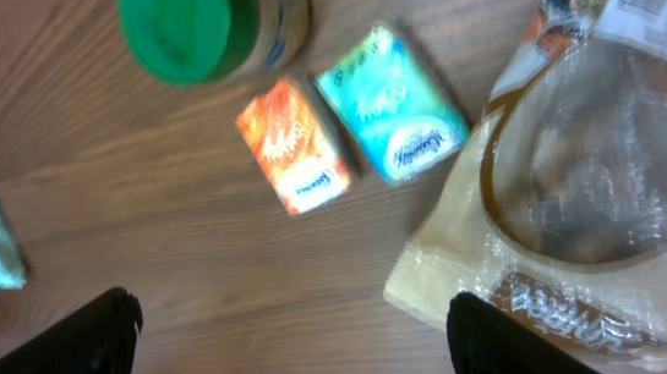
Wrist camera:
* **the green packet @ (382, 93) est. width (m):** 0.049
* **measured depth of the green packet @ (382, 93) (m):** 0.202
* **the green packet @ (382, 93) estimated length (m):** 0.072
